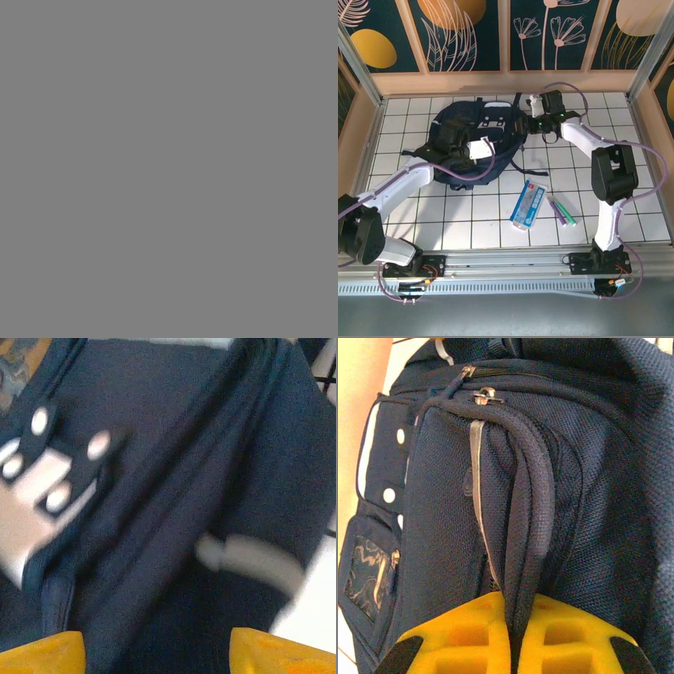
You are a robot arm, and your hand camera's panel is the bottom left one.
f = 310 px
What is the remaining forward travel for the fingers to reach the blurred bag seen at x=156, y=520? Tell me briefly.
6.4 cm ahead.
